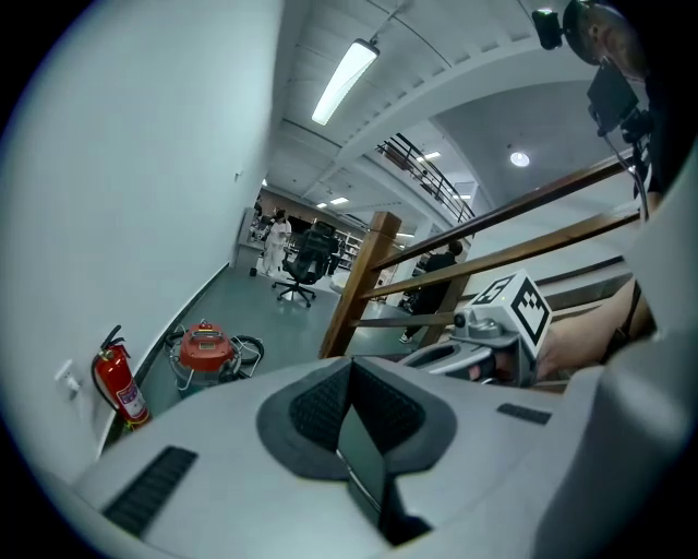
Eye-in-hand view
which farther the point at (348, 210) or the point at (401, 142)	The point at (348, 210)
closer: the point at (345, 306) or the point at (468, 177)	The point at (345, 306)
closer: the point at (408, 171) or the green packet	Not in frame
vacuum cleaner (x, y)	(204, 347)
